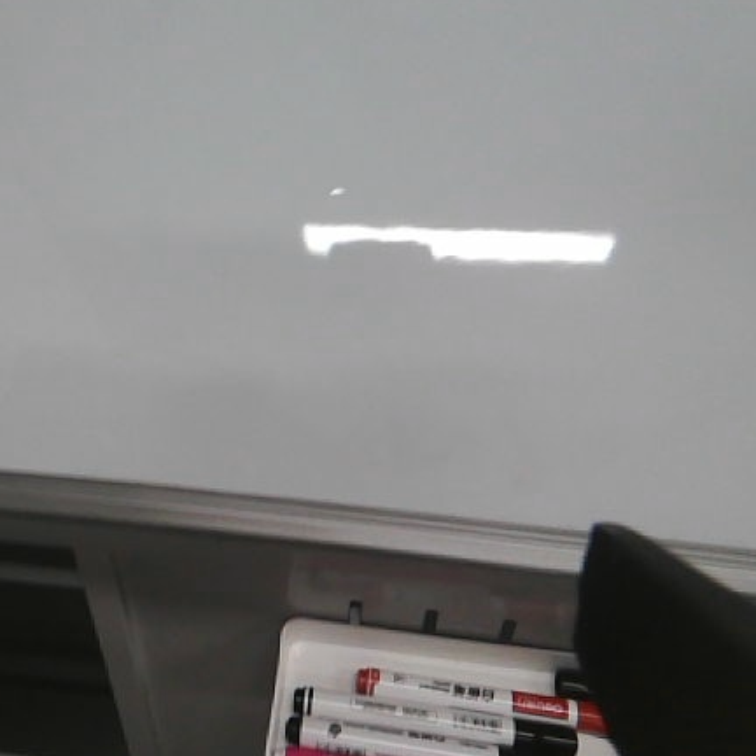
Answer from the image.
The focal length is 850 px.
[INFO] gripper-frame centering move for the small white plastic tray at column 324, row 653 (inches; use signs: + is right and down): [1.5, 9.4]
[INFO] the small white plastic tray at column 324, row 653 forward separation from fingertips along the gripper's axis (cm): 28.0
